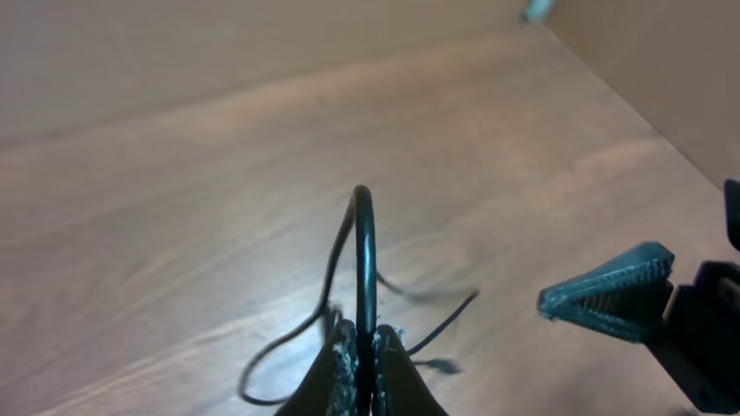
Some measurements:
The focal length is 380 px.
How far is the surface at 416,177 from the surface at 613,384?
A: 9.8 cm
B: 39.7 cm
C: 19.7 cm
Answer:
B
How far is the surface at 666,223 from the surface at 219,386?
A: 74.6 cm
B: 50.9 cm
Answer:
A
How far is the surface at 128,249 from the surface at 631,162?
A: 169.5 cm
B: 336.3 cm
C: 43.1 cm
D: 85.5 cm
Answer:
D
Checking: how far is the surface at 666,223 from my camera right now?
A: 64.9 cm
B: 122.7 cm
Answer:
A
For the surface at 631,162 and the surface at 128,249, which is farther from the camera?
A: the surface at 631,162
B: the surface at 128,249
Answer:
A
Of the surface at 607,51 and the surface at 416,177, which sits deeper in the scene?
A: the surface at 416,177
B: the surface at 607,51
Answer:
B
Tell me which of the surface at 613,384 and the surface at 219,386 sits nearer to the lens.
A: the surface at 219,386
B: the surface at 613,384
Answer:
A
